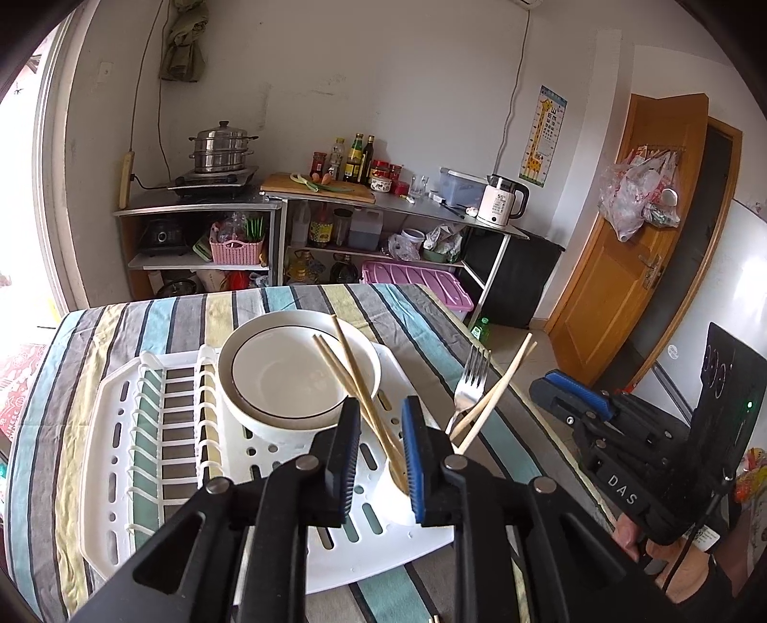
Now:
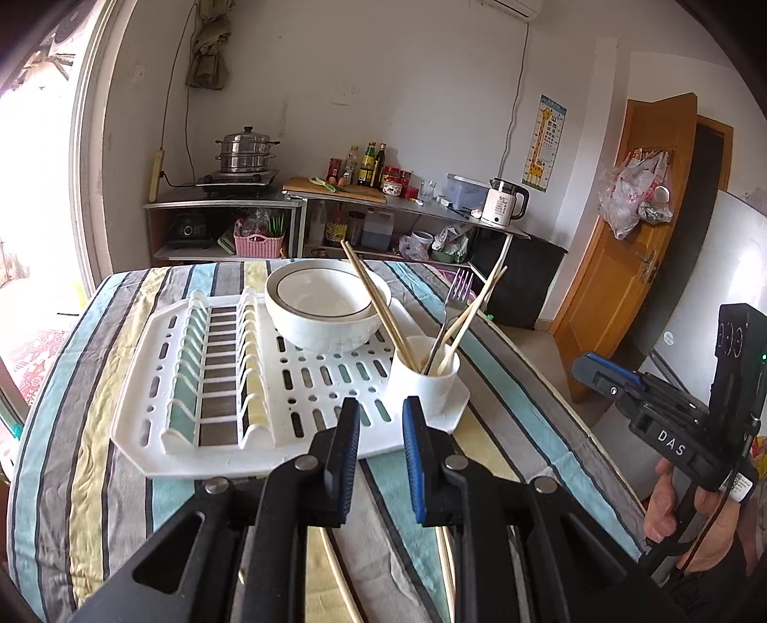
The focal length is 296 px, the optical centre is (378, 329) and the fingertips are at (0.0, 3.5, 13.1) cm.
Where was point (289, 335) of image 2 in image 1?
[251, 428]
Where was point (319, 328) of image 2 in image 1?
[282, 434]
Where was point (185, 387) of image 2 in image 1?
[143, 479]
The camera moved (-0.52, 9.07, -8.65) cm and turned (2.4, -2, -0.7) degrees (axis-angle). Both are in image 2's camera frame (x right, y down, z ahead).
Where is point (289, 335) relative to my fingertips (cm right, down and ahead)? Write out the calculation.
Same point in image 1: (251, 428)
Lens distortion: too large to triangulate
Estimated depth ≈ 31.6 cm
Right of the camera ≈ -9.9 cm
Down from the camera ≈ 0.6 cm
From the fingertips = (right, down, depth) − fingertips = (-9.9, 0.6, 31.6) − (0.0, 3.5, 13.1) = (-9.9, -2.9, 18.5) cm
Is that point where the fingertips would close? no
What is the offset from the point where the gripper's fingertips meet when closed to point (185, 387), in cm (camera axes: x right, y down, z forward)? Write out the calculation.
Same point in image 1: (143, 479)
Lens distortion: too large to triangulate
Estimated depth ≈ 24.9 cm
Right of the camera ≈ -19.7 cm
Down from the camera ≈ 5.9 cm
From the fingertips = (right, down, depth) − fingertips = (-19.7, 5.9, 24.9) − (0.0, 3.5, 13.1) = (-19.7, 2.4, 11.8) cm
Is that point where the fingertips would close? no
